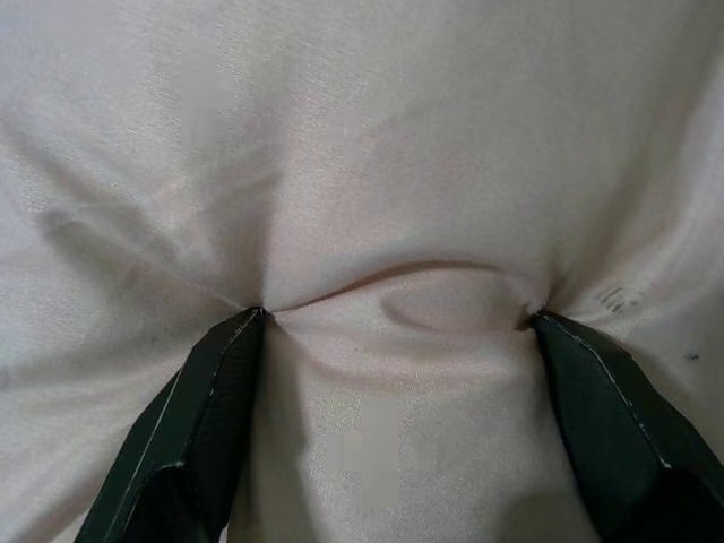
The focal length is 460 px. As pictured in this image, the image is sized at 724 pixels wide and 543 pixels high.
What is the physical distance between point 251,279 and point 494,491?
63 millimetres

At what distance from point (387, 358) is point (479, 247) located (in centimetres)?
2.9

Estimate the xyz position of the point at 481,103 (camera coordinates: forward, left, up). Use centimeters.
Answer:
(7.7, -2.0, 2.7)

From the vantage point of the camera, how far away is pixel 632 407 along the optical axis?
0.073 m

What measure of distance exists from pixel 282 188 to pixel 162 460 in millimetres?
49

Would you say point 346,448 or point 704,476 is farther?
point 346,448

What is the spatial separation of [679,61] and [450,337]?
6.7 centimetres

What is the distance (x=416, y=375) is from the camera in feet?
0.304

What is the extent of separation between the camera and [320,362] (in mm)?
97

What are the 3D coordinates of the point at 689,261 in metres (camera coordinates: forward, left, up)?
(0.093, -0.066, 0.001)

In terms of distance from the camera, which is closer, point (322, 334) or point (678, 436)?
point (678, 436)

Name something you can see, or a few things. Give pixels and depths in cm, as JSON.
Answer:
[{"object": "pink fabric", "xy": [373, 146], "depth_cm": 7.9}]

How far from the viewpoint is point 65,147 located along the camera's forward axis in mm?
89

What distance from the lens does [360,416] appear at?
0.091m

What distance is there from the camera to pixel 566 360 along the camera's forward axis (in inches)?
3.52

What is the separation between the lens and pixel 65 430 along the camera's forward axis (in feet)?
0.325

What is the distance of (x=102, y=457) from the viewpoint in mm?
97
